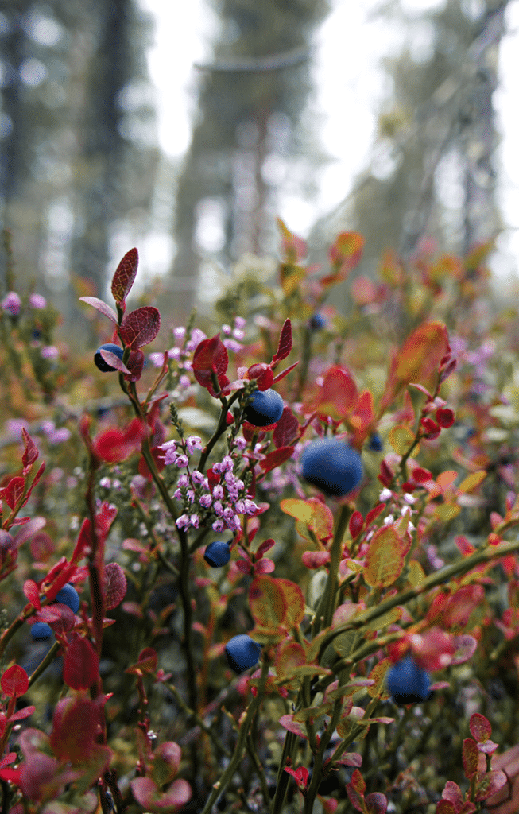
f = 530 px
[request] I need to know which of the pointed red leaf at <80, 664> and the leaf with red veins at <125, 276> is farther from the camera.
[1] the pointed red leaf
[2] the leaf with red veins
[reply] [2] the leaf with red veins
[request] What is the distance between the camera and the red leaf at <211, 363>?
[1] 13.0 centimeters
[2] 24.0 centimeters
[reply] [1] 13.0 centimeters
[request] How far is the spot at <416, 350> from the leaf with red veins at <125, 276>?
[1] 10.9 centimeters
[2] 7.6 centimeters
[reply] [2] 7.6 centimeters
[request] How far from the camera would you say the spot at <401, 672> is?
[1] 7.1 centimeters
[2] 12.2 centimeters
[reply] [2] 12.2 centimeters
